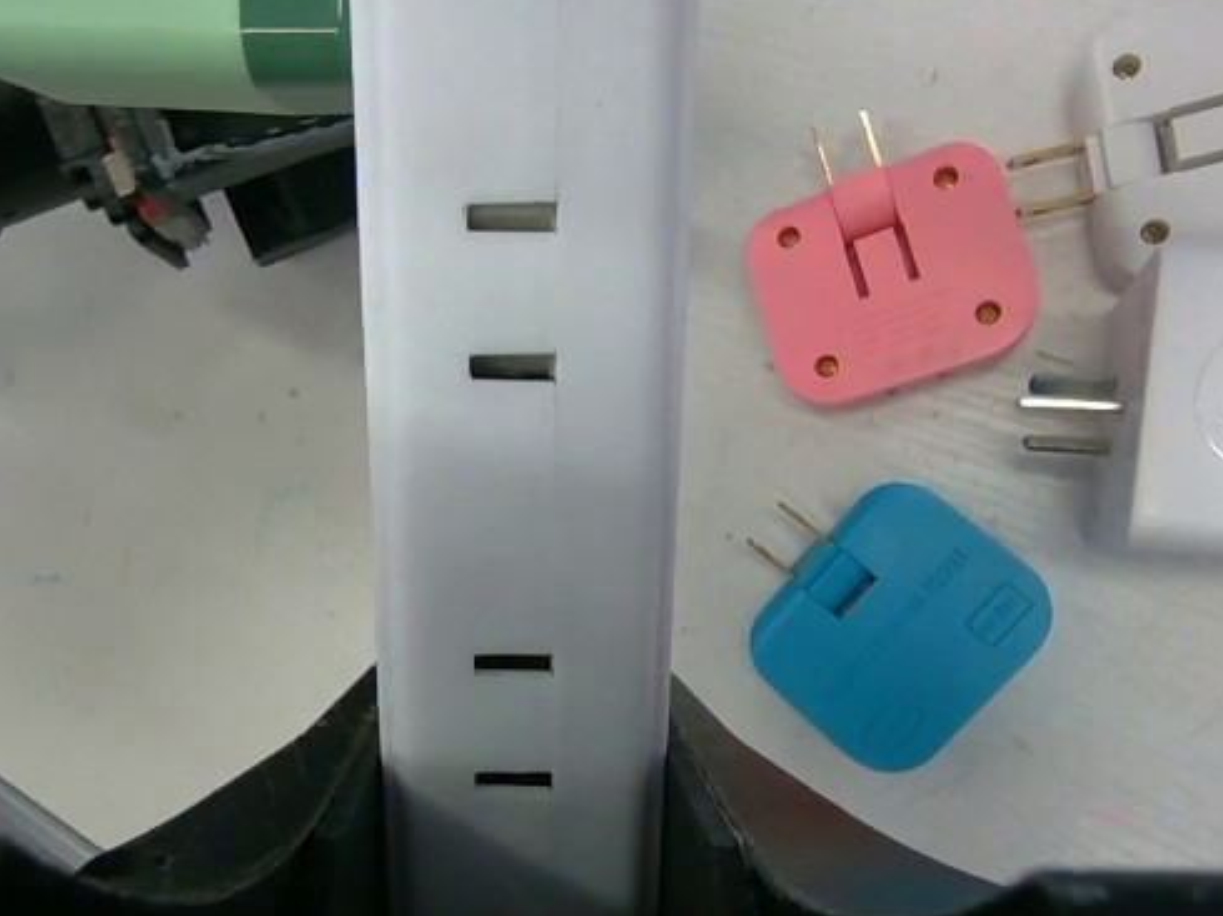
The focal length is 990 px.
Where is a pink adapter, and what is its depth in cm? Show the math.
Position in the image: (894, 283)
Opposite edges: (756, 291), (1013, 211)
Span in pixels = sqrt((1013 - 756)^2 + (291 - 211)^2) = 269 px
True span: about 6.4 cm
Depth = focal length * true span / span in pixels = 990 * 6.4 / 269 = 23.6 cm
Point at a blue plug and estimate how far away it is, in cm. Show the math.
Position in the image: (904, 620)
Opposite edges: (807, 716), (989, 534)
Span in pixels = sqrt((989 - 807)^2 + (716 - 534)^2) = 257 px
True span: about 6.3 cm
Depth = focal length * true span / span in pixels = 990 * 6.3 / 257 = 24.3 cm
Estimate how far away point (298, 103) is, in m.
0.108
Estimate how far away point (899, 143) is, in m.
0.260
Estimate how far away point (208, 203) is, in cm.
34.4
